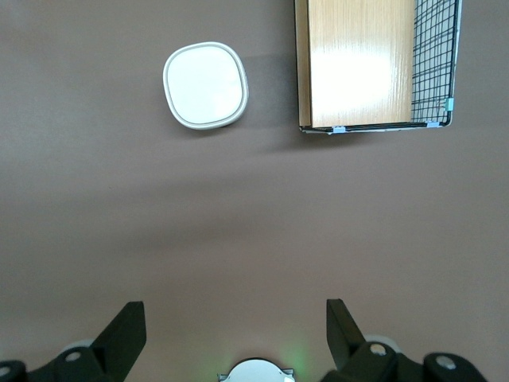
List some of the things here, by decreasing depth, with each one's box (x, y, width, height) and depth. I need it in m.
- white round device: [163, 42, 85, 88], 0.487 m
- wooden board: [307, 0, 107, 127], 0.457 m
- black wire basket: [301, 0, 161, 134], 0.408 m

